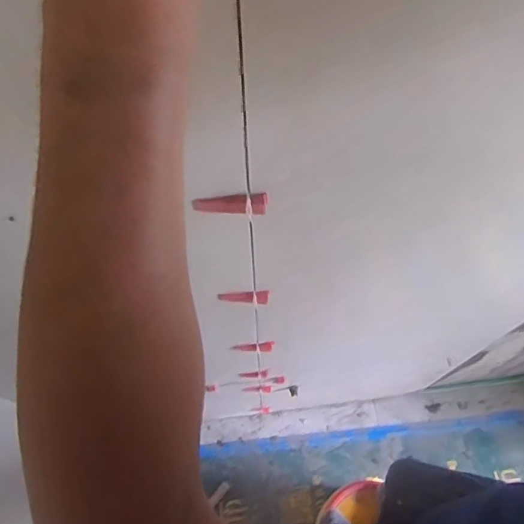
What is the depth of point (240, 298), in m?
0.686
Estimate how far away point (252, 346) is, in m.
0.936
